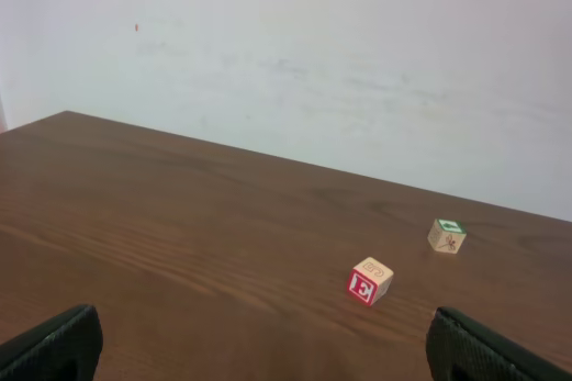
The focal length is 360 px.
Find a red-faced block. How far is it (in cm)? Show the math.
Position in the image: (370, 278)
Edge pixels: (357, 299), (380, 264)
Size in the image = √((380 − 357)² + (299 − 264)²) = 42 px
Actual size ≈ 4.1 cm
Depth = focal length × actual size / size in the image = 360 × 4.1 / 42 = 35.1 cm
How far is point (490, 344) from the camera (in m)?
0.071
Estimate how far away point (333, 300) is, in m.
0.348
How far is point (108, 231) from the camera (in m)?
0.398
